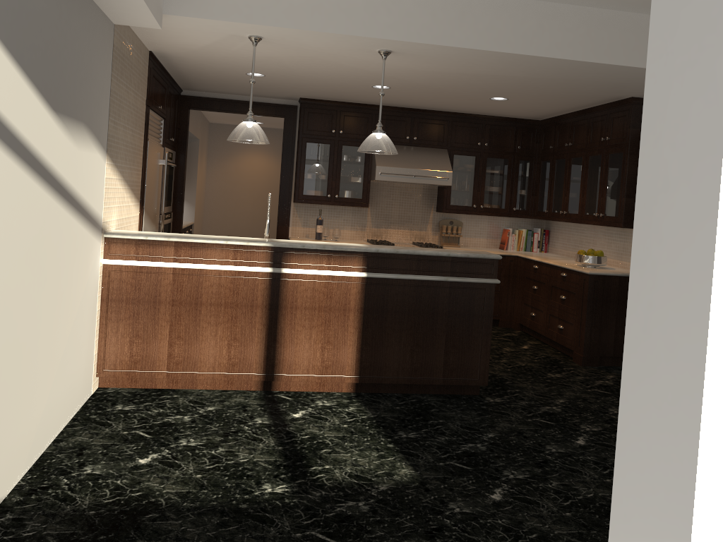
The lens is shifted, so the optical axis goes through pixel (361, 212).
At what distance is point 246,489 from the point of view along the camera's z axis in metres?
3.02

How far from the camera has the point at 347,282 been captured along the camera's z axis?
453 cm

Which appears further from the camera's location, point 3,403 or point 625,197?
point 625,197

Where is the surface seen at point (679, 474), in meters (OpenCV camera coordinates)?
(0.37, 0.31, 0.73)

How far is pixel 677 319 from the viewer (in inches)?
29.4

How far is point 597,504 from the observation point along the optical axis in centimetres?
312

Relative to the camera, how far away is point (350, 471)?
10.8ft

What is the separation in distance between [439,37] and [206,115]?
244 inches

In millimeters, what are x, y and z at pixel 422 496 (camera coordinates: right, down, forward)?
(301, 1404, 3077)

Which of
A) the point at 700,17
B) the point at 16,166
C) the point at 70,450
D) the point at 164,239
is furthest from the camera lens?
the point at 164,239

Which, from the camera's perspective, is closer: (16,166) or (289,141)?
(16,166)

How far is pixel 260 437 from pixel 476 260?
2.02 meters

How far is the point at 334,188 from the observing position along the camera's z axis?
751 centimetres

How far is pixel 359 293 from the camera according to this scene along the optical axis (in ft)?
14.9

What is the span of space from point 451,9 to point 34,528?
3924 millimetres

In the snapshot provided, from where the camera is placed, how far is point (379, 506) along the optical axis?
116 inches

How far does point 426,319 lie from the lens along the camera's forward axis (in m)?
4.64

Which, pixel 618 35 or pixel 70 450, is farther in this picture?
pixel 618 35

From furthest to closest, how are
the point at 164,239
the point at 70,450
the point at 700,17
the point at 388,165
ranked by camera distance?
1. the point at 388,165
2. the point at 164,239
3. the point at 70,450
4. the point at 700,17

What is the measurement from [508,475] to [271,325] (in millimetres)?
1900

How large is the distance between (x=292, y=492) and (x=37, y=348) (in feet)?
4.73

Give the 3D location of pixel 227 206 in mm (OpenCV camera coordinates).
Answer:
(-2379, -101, 11083)

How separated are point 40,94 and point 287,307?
7.29ft
